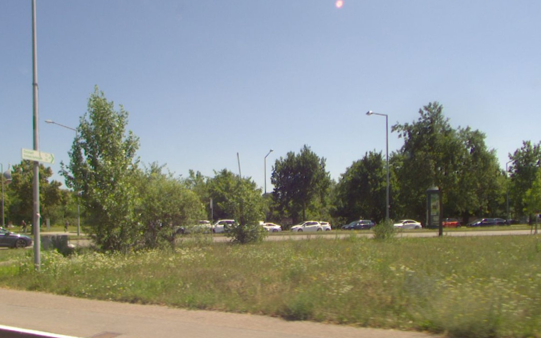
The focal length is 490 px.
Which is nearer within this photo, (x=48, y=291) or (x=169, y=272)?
(x=48, y=291)

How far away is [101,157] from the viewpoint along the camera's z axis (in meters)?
18.8

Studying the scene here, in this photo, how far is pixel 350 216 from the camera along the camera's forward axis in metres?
77.8

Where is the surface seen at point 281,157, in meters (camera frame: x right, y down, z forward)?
(1.38, -1.45, 66.21)

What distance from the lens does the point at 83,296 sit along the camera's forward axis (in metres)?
8.85

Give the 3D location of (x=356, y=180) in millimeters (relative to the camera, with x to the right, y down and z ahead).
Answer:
(11749, 1696, 69115)

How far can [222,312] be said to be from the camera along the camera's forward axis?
740cm

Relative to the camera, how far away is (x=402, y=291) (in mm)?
7869

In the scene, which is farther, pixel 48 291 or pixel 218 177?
pixel 218 177

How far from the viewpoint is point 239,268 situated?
12.8 meters

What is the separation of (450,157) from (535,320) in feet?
118

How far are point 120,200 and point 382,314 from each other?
13512mm

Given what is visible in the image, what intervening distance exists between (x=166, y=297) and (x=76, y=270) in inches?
164

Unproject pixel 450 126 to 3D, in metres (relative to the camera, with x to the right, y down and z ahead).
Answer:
(14.84, -3.24, 42.81)

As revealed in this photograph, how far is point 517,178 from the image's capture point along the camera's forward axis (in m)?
78.8

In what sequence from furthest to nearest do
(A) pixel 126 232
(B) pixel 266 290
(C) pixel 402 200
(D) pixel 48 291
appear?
(C) pixel 402 200, (A) pixel 126 232, (D) pixel 48 291, (B) pixel 266 290

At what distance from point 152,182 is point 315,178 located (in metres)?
43.0

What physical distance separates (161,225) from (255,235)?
6899 mm

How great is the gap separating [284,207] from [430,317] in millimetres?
59535

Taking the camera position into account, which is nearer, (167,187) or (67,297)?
(67,297)

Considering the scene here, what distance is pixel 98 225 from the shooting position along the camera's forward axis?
684 inches

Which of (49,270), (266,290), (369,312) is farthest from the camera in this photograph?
(49,270)

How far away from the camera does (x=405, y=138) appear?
142 feet
